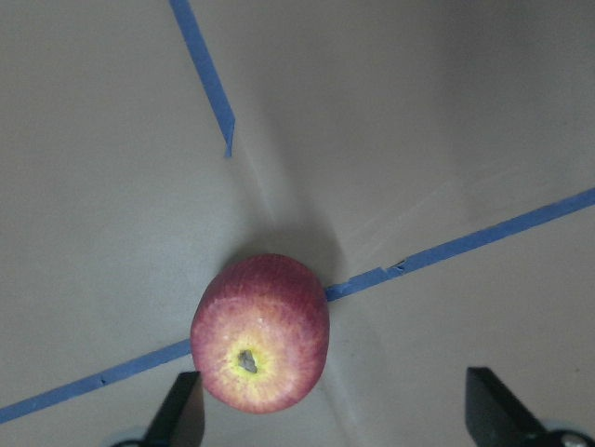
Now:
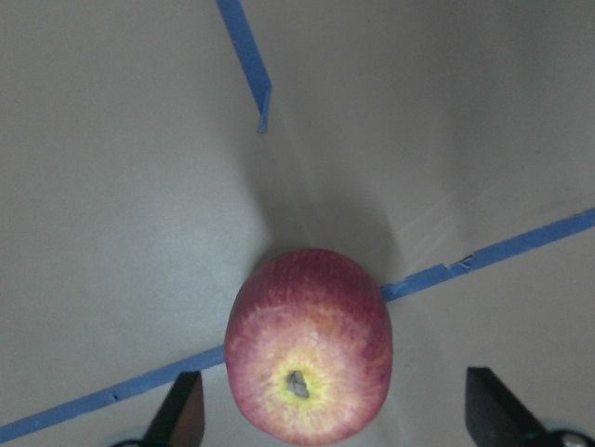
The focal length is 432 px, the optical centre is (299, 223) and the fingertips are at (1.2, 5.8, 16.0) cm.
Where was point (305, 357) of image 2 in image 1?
[253, 338]
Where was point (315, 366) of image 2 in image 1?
[261, 346]
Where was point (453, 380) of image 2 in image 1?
[392, 368]
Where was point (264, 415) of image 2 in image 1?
[221, 387]
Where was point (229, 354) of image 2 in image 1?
[193, 337]
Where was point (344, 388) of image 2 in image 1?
[284, 364]
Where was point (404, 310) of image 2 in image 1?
[349, 307]
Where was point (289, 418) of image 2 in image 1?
[241, 389]
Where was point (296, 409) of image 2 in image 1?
[246, 381]
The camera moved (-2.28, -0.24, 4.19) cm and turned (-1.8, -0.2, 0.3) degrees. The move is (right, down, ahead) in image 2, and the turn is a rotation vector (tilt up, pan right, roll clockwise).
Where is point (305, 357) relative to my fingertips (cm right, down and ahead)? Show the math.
Same point in image 1: (253, 338)
Lens distortion: small
Corrected for the turn = (253, 338) rotated by (1.8, 0.2, -0.3) degrees = (255, 324)
Shift in x = 255 - 305 = -50 px
Pixels from centre = 255 - 299 = -44 px
Depth = (focal length * move right - pixels from centre * move ahead) / shift = (432 * (-2.28) - (-44) * 4.19) / (-50) = (-984.96 - (-184.36)) / (-50) = -800.6 / (-50) = 16.0 cm
Right of the camera = (x - centre x) * depth / focal length = (305 - 299) * 16.0 / 432 = 0.2 cm
Down from the camera = (y - centre y) * depth / focal length = (357 - 223) * 16.0 / 432 = 5.0 cm
From the fingertips = (right, down, depth) - fingertips = (0.2, 5.0, 16.0) - (1.2, 5.8, 16.0) = (-1.0, -0.8, 0.0) cm
Between the fingers? yes
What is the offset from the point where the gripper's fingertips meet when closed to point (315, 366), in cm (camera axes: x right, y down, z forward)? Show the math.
Same point in image 1: (261, 346)
Lens distortion: small
Corrected for the turn = (261, 346) rotated by (1.8, 0.2, -0.3) degrees = (263, 332)
Shift in x = 263 - 315 = -52 px
Pixels from centre = 263 - 299 = -36 px
Depth = (focal length * move right - pixels from centre * move ahead) / shift = (432 * (-2.28) - (-36) * 4.19) / (-52) = (-984.96 - (-150.84)) / (-52) = -834.12 / (-52) = 16.0 cm
Right of the camera = (x - centre x) * depth / focal length = (315 - 299) * 16.0 / 432 = 0.6 cm
Down from the camera = (y - centre y) * depth / focal length = (366 - 223) * 16.0 / 432 = 5.3 cm
From the fingertips = (right, down, depth) - fingertips = (0.6, 5.3, 16.0) - (1.2, 5.8, 16.0) = (-0.6, -0.5, 0.0) cm
Between the fingers? yes
